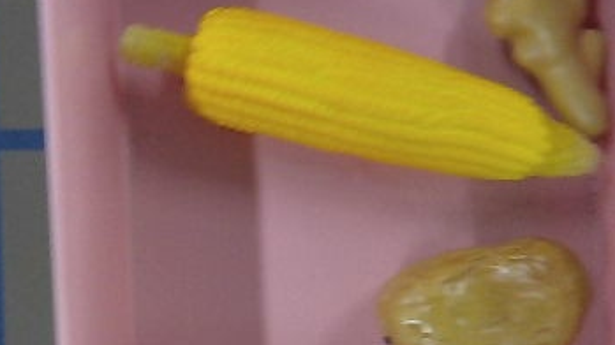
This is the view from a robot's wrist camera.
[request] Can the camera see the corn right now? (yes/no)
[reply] yes
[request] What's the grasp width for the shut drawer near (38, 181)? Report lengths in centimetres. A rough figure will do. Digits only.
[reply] not in the image
